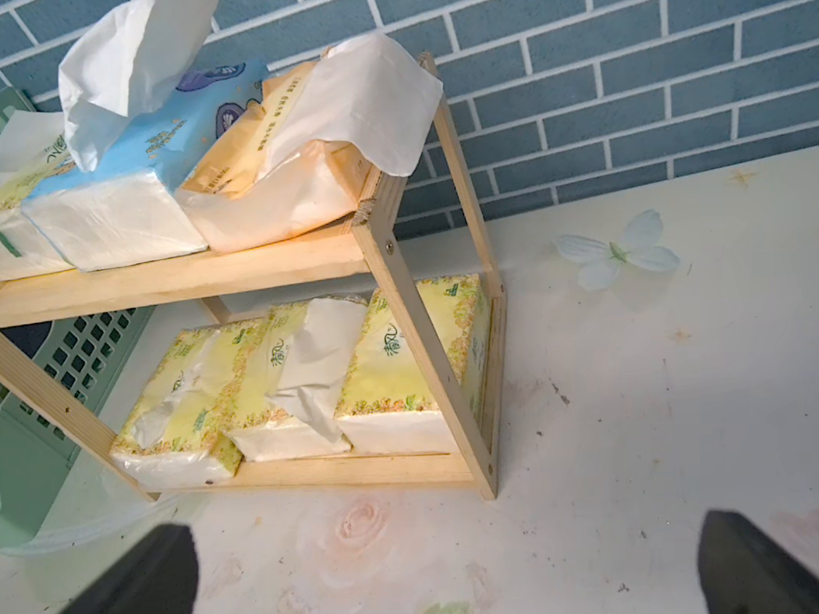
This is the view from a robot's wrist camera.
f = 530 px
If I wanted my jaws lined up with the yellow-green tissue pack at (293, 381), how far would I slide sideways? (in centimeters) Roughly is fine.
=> 11 cm to the left
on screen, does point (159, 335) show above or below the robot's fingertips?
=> above
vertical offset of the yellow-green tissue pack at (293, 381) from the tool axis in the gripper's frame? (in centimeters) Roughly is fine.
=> 18 cm down
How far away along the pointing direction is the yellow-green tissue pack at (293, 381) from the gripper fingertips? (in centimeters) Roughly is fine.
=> 25 cm
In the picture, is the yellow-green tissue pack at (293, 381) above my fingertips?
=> yes
